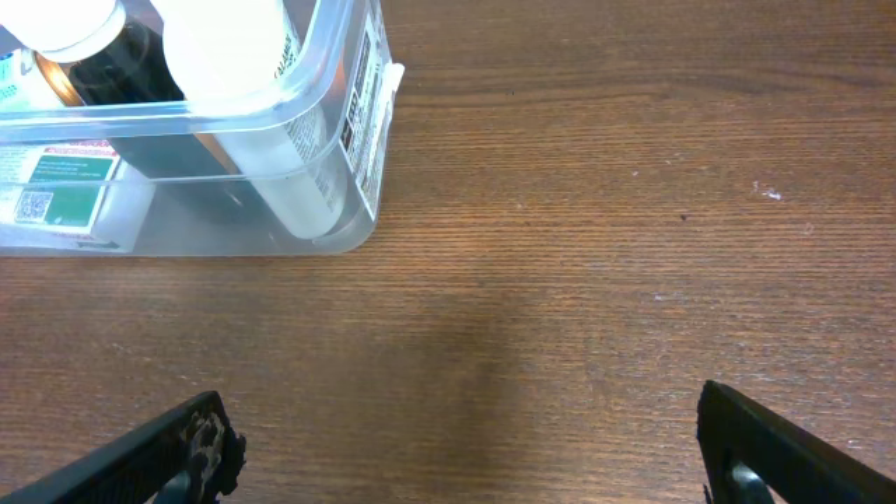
Operator: Where does the white bottle at column 231, row 42 sit, left or right, with respect to the gripper? Use a full sentence.
Robot: To center on the white bottle at column 231, row 42, the arm must translate left.
Operator: How far left or right of the fingertips is the container at column 325, row 102? Use a full sentence.
Robot: The lateral offset of the container at column 325, row 102 from the gripper fingertips is 34 mm left.
Operator: Which way should the end effector shift to line up with the white cap at column 66, row 28, left or right? Use a full sentence.
Robot: For alignment with the white cap at column 66, row 28, the direction of travel is left.
Operator: If the end effector travels 100 mm straight along where it's pointed, does it stop short of the white cap at column 66, row 28?
Robot: No
Operator: How much further along its pointing direction must the tool tip go to reach the level of the white bottle at column 231, row 42? Use a full sentence.
Robot: In the gripper's forward direction, the gap from the tips to the white bottle at column 231, row 42 measures 68 mm.
Operator: How far in the gripper's pointing direction does the container at column 325, row 102 lie beyond the fingertips? Use a full sentence.
Robot: Along the tool axis, the container at column 325, row 102 sits beyond the tool tip by 61 mm.
